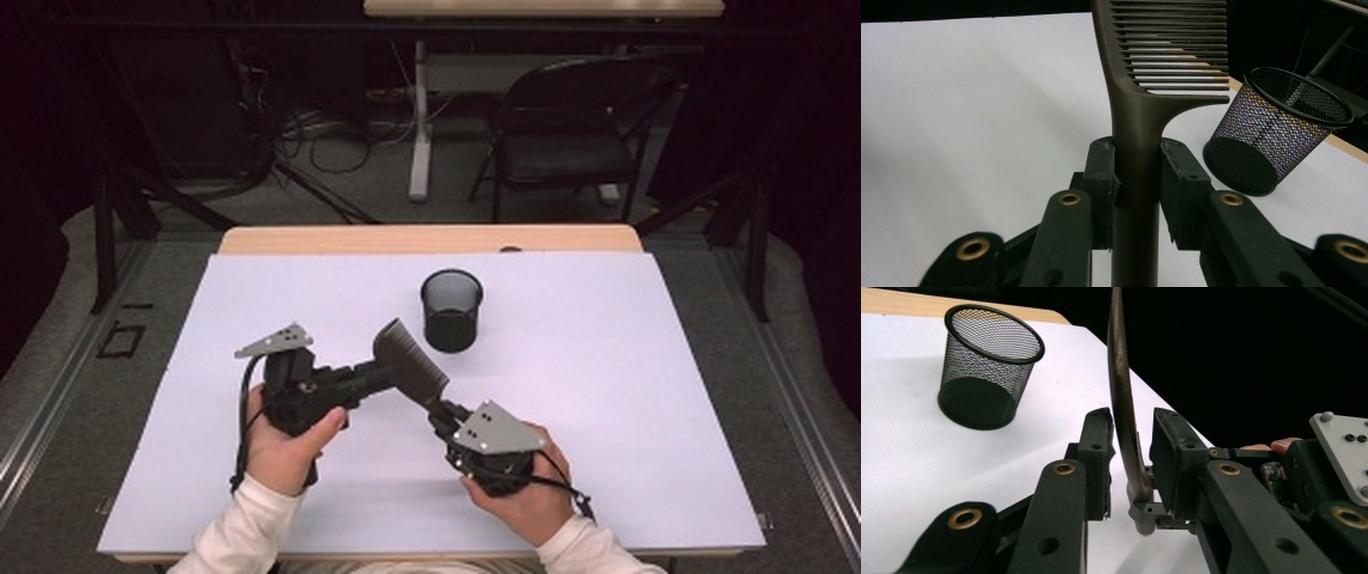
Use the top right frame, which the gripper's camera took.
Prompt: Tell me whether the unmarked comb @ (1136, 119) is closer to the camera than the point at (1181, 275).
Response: Yes

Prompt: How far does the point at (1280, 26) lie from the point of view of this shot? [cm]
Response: 137.7 cm

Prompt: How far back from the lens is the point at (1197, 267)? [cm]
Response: 19.0 cm

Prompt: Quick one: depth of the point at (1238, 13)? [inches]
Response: 60.3 in

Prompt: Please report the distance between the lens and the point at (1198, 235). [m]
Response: 0.069 m

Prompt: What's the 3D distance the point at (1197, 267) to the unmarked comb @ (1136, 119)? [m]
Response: 0.157 m

